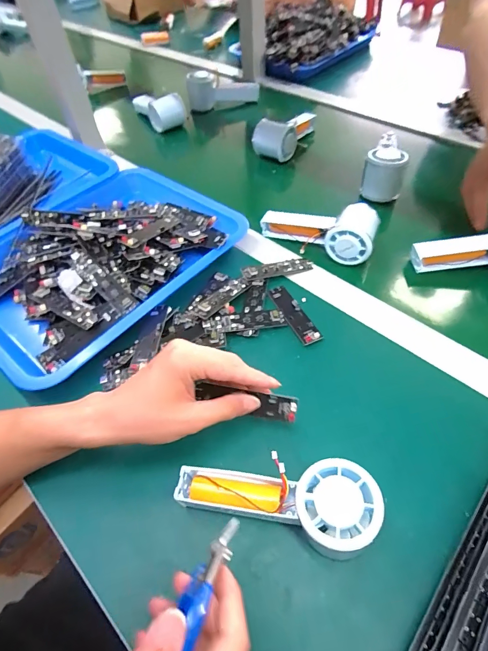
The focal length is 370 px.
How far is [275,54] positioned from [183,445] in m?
0.88

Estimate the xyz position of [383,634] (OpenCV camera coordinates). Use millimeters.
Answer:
(94, 208, 247)

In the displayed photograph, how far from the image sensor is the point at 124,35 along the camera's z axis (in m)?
1.25

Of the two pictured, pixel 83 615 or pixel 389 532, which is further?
pixel 83 615

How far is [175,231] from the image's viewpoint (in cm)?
49.1

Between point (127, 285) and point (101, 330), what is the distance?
67 millimetres

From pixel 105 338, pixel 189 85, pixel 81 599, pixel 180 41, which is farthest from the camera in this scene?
pixel 180 41

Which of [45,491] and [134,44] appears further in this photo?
[134,44]

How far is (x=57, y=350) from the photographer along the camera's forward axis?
39.4 cm

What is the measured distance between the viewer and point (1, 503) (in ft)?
2.23

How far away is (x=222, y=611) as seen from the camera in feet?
0.64

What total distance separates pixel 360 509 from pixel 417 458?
4.24 inches

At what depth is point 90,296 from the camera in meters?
0.40

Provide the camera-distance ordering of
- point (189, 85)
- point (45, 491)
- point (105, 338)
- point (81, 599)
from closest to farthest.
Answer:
point (45, 491) < point (105, 338) < point (81, 599) < point (189, 85)

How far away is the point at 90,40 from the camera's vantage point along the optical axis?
1.23 metres

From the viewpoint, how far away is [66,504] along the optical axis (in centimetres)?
31.3

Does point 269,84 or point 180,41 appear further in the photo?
point 180,41

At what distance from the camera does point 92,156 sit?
0.63 m

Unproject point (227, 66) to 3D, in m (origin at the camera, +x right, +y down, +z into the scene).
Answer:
(-0.043, -0.683, 0.969)

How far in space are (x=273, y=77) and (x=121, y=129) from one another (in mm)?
437

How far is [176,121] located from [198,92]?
0.10 meters

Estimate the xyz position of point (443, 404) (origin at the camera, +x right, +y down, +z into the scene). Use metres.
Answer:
(0.192, 0.076, 0.353)

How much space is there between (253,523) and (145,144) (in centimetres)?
100.8
